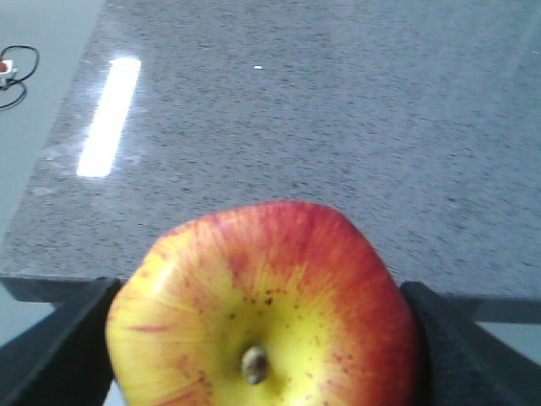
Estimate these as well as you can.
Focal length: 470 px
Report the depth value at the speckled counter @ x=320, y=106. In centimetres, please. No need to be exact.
Its depth is about 44 cm.
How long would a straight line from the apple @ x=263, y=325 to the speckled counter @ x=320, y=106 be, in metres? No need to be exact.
~0.37 m
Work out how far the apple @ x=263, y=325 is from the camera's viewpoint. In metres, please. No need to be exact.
I'd estimate 0.10 m.
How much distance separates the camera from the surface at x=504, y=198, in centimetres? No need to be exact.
Looks like 38 cm.
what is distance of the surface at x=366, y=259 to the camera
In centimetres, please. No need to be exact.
I'd estimate 10 cm.
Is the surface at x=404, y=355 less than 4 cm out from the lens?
no
